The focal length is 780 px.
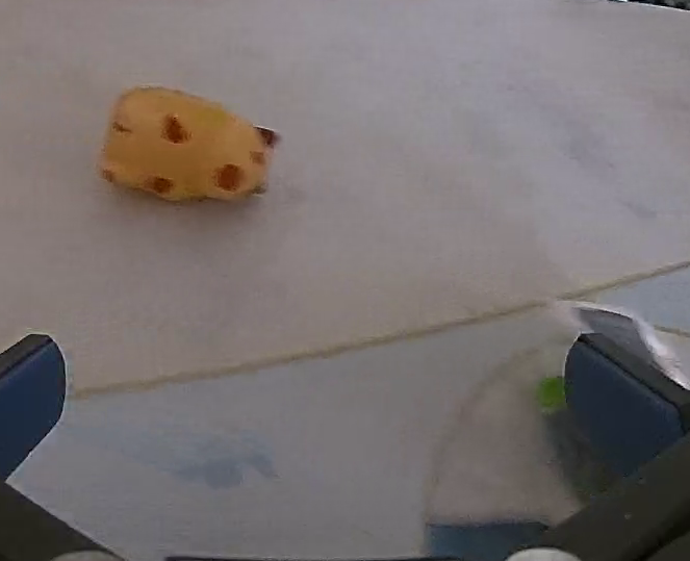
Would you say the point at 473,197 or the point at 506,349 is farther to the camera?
the point at 473,197

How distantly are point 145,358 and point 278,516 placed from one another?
0.268 feet

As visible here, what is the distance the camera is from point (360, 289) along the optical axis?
1.143ft

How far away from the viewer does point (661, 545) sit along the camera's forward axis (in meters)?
0.07

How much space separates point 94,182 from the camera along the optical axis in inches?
13.89

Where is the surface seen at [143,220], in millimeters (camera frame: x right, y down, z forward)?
(-91, -26, 346)

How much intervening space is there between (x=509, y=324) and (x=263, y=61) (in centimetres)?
21.6

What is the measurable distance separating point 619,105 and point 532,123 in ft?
0.29

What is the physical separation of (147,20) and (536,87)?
257 millimetres

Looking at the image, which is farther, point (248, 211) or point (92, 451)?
point (248, 211)

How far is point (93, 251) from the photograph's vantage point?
1.072 feet

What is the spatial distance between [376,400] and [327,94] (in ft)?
0.67

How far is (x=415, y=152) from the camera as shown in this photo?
424 mm

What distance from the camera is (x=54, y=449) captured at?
10.35 inches

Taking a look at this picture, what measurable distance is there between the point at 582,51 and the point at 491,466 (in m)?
0.37

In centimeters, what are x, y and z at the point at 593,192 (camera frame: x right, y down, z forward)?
(14.4, -4.8, 43.6)

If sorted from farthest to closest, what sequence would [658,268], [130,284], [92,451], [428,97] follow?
1. [428,97]
2. [658,268]
3. [130,284]
4. [92,451]

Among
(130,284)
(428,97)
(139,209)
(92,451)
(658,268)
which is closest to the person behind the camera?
(92,451)

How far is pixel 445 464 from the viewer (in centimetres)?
29.7

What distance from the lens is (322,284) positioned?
0.35m

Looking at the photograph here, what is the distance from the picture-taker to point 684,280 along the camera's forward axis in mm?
403

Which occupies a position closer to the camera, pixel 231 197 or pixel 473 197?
pixel 231 197

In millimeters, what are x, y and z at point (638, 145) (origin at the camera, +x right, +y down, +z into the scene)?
(194, -84, 483)
